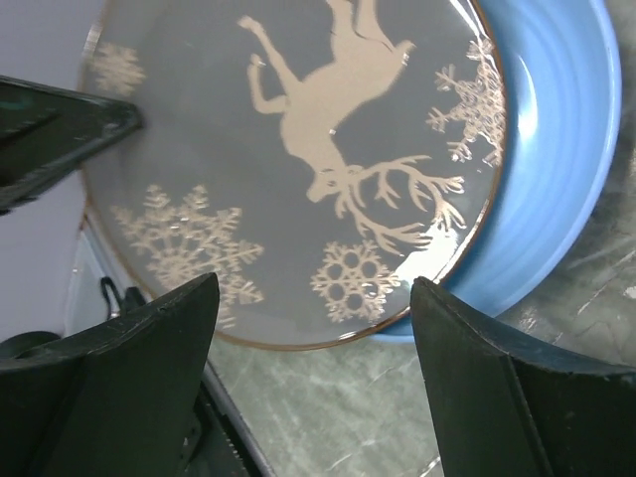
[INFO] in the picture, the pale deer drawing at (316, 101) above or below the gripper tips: above
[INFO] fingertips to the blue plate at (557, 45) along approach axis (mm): 78
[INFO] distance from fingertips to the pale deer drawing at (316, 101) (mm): 95
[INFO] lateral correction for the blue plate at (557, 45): right
